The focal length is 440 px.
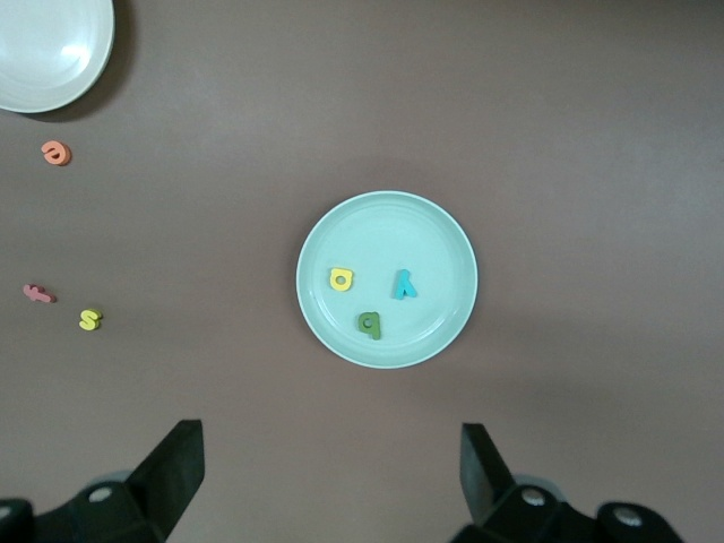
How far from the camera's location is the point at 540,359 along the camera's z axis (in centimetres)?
51.5

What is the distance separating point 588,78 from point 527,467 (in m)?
0.46

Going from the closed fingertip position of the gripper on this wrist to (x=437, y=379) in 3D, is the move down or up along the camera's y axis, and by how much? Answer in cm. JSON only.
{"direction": "down", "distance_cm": 6.7}

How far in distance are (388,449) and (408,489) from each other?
0.197 ft

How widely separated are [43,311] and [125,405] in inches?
5.89

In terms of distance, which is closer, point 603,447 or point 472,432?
point 472,432

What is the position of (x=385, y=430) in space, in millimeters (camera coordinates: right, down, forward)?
(25, 193, 535)

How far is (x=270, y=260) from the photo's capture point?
1.661 feet

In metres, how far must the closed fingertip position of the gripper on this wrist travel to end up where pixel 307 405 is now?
0.39

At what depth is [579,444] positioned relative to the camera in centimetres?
53.0

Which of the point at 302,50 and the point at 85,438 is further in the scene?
the point at 85,438

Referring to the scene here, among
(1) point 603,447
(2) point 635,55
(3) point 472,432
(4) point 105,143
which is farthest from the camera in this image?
(1) point 603,447

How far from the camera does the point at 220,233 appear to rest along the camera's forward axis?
0.50 metres

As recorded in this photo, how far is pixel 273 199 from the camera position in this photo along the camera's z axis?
19.48 inches

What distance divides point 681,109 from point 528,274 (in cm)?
23.7

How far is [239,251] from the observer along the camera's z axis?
0.51m

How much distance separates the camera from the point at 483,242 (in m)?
0.49

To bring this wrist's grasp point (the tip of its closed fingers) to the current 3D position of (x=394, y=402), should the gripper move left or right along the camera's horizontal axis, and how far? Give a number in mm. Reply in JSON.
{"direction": "right", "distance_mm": 46}

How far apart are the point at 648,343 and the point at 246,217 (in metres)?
0.49

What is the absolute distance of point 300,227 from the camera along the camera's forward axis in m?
0.50

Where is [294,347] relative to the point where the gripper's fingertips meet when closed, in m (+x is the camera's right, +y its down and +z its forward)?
(-0.073, 0.029, 0.359)

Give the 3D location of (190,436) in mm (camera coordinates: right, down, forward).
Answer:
(-55, 52, 138)

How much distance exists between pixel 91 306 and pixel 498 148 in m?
0.51

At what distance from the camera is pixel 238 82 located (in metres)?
0.47

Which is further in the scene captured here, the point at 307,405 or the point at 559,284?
the point at 307,405

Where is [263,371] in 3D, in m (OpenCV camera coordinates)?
(-0.123, 0.119, 0.529)

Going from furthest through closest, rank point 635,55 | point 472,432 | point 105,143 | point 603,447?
1. point 603,447
2. point 105,143
3. point 635,55
4. point 472,432
